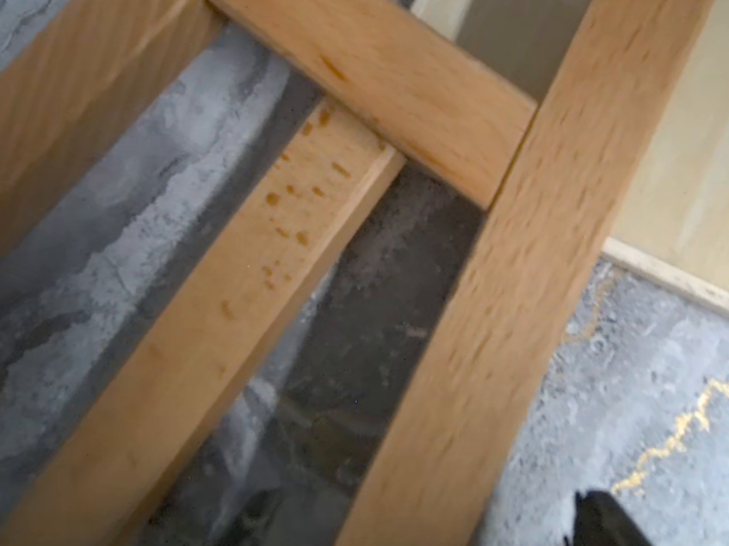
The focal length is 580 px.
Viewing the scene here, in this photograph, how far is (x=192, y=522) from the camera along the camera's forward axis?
13.6cm

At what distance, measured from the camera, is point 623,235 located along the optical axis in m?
0.12

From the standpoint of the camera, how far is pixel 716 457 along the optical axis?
0.12 meters

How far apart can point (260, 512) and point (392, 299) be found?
0.05m

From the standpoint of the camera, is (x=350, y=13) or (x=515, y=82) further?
(x=515, y=82)

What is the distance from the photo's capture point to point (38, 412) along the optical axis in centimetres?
14.3

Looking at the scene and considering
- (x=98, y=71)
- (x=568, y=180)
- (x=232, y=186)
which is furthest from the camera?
(x=232, y=186)

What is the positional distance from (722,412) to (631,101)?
0.07 metres

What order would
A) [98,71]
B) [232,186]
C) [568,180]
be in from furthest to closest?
1. [232,186]
2. [98,71]
3. [568,180]

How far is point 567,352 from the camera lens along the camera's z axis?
0.406 feet

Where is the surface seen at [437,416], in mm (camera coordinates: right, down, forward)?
(12, 20, 90)

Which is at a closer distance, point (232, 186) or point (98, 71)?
point (98, 71)

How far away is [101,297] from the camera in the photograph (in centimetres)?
14.3

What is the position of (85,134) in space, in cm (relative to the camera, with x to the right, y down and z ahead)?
(-5.6, -2.7, 12.4)

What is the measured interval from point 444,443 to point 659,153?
0.08 m

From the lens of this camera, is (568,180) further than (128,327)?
No

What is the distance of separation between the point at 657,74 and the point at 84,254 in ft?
0.42

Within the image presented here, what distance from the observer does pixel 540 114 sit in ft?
0.29

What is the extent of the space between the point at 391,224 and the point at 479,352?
1.95 inches

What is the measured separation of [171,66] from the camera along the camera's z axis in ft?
0.42

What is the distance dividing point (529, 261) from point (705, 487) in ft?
0.23

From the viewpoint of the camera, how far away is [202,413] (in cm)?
11.3

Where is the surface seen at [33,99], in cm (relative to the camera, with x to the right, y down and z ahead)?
(-6.3, -3.2, 11.9)
